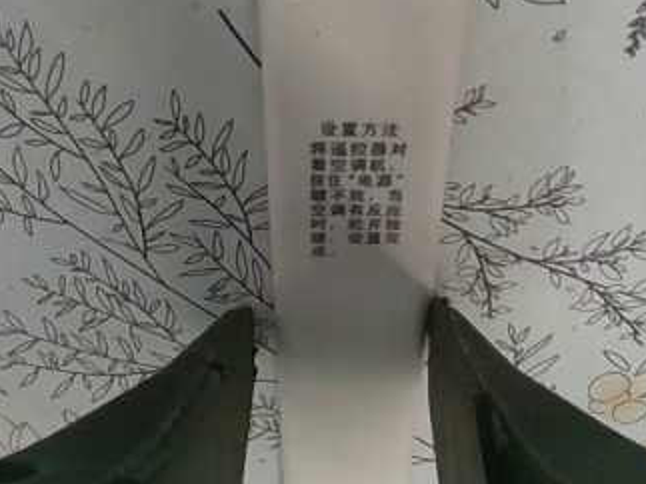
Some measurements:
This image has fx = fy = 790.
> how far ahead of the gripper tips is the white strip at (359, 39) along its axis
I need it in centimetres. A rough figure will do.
1 centimetre
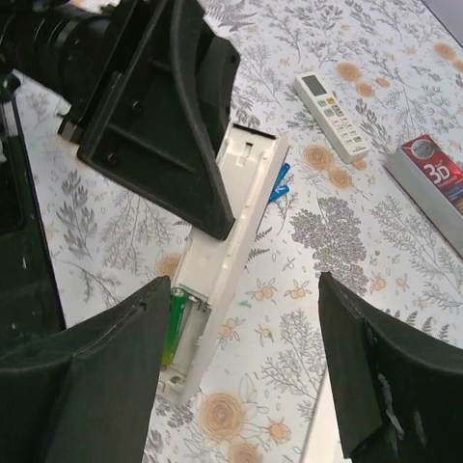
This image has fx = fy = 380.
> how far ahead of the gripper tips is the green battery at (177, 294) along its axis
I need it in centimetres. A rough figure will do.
2 centimetres
